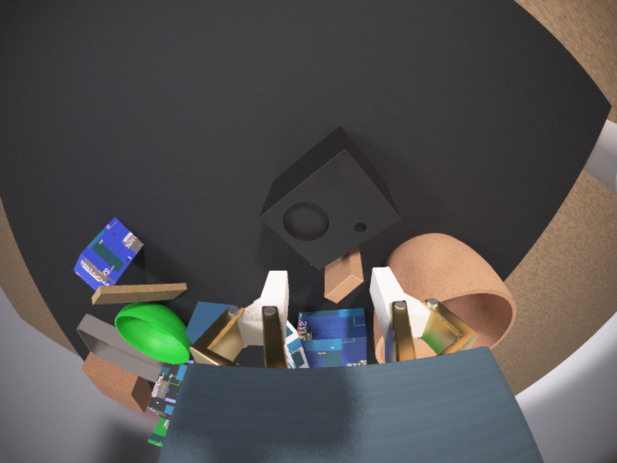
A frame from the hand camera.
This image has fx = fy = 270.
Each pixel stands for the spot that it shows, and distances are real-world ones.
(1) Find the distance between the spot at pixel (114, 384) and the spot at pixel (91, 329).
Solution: 18 centimetres
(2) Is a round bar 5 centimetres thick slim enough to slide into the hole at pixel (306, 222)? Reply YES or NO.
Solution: NO
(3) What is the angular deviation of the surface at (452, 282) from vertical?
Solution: 1 degree
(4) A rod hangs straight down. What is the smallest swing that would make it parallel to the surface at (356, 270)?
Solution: 0 degrees
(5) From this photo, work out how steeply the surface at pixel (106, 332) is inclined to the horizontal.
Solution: 90 degrees
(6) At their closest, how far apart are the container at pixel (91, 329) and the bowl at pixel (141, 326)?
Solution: 5 centimetres
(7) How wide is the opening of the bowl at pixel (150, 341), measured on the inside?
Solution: 12 centimetres
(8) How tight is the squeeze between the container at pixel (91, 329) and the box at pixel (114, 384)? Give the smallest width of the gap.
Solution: 4 centimetres
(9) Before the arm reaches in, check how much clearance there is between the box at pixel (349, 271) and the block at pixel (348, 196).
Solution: 2 centimetres
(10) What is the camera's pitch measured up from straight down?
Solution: 35 degrees
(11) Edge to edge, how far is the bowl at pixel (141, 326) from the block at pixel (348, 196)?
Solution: 24 centimetres
